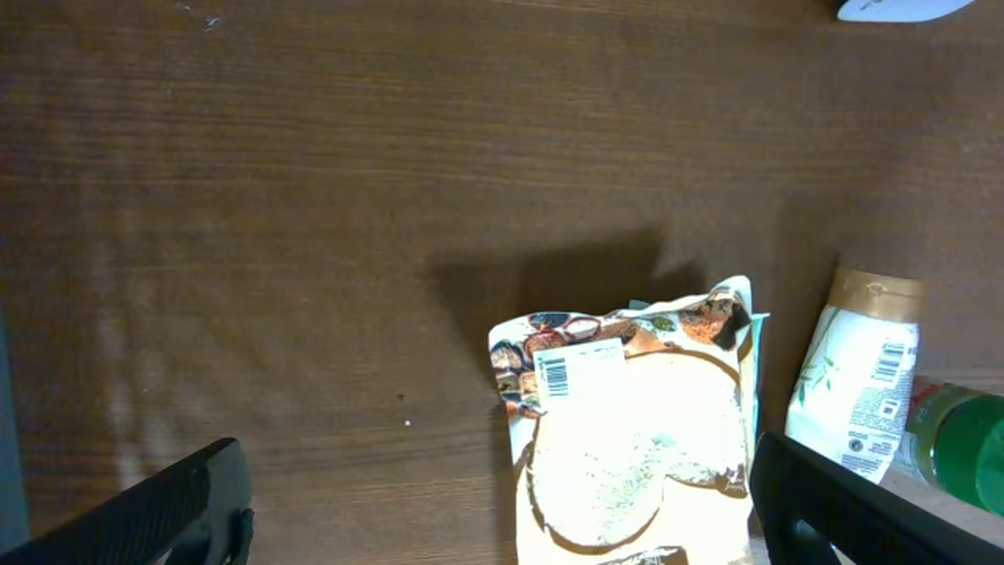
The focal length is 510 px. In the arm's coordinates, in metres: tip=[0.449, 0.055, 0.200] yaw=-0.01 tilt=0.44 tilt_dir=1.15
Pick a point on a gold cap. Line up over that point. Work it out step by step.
Gold cap: at (873, 295)
Going straight down, the gripper lands at: (437, 320)
Error right in the image ≈ 0.259 m
Error up in the image ≈ 0.016 m
Image right, in the arm's axes = (cos(yaw), sin(yaw)) = (cos(-0.01), sin(-0.01)) = (1.000, -0.010)
Image up, in the arm's axes = (-sin(yaw), cos(yaw)) = (0.010, 1.000)
Move = error right × image right + error up × image up = 0.259 × (1.000, -0.010) + 0.016 × (0.010, 1.000) = (0.259, 0.013) m
Goal = tip + move = (0.449, 0.055) + (0.259, 0.013) = (0.708, 0.068) m
Length of the move = √(0.259² + 0.013²) = 0.259 m
Lined up before moving (within 0.02 m)? 0.259 ≥ 0.02, so no
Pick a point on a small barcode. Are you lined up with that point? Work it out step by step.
Small barcode: at (887, 368)
Going straight down, the gripper lands at: (437, 320)
Error right in the image ≈ 0.268 m
Error up in the image ≈ -0.028 m
Image right, in the arm's axes = (cos(yaw), sin(yaw)) = (cos(-0.01), sin(-0.01)) = (1.000, -0.010)
Image up, in the arm's axes = (-sin(yaw), cos(yaw)) = (0.010, 1.000)
Move = error right × image right + error up × image up = 0.268 × (1.000, -0.010) + (-0.028) × (0.010, 1.000) = (0.268, -0.031) m
Goal = tip + move = (0.449, 0.055) + (0.268, -0.031) = (0.717, 0.024) m
Length of the move = √(0.268² + (-0.031)²) = 0.270 m
Lined up (within 0.02 m)? 0.270 ≥ 0.02, so no
